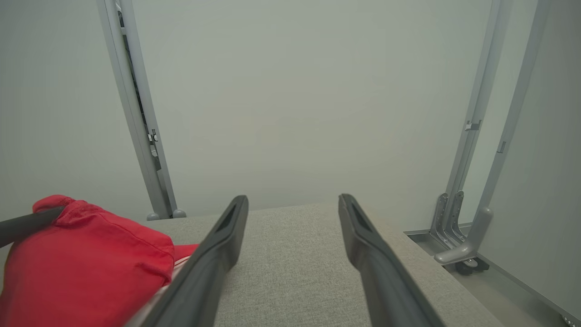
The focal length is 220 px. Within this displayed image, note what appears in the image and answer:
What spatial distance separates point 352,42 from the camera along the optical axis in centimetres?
63.2

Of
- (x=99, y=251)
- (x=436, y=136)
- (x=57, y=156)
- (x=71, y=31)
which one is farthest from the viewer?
(x=436, y=136)

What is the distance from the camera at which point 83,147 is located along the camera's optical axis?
0.592m

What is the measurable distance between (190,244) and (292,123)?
44.3 cm

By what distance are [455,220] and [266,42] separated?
947 mm

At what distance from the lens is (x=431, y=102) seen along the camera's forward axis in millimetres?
733

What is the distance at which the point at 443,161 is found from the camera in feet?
2.695

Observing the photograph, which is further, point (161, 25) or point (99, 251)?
point (161, 25)

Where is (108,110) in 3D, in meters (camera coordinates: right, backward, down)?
(-0.477, -0.577, -0.136)

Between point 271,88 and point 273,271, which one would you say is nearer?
point 273,271

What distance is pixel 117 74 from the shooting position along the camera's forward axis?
0.557 m

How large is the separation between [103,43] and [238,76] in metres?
0.333

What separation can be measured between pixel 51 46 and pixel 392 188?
107.1 centimetres

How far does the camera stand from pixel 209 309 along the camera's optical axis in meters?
0.065

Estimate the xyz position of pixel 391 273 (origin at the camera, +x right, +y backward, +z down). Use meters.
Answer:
(0.031, -0.066, 0.033)

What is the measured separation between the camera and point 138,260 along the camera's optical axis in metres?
0.213

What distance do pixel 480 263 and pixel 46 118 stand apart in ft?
4.592

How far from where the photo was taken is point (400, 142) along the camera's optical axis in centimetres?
76.3

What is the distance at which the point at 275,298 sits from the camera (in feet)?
0.872

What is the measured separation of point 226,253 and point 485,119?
96.4 centimetres

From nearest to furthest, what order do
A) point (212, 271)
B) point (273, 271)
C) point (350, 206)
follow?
point (212, 271)
point (350, 206)
point (273, 271)

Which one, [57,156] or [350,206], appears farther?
[57,156]

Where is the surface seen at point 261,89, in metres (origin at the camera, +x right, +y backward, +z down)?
(-0.078, -0.633, -0.207)
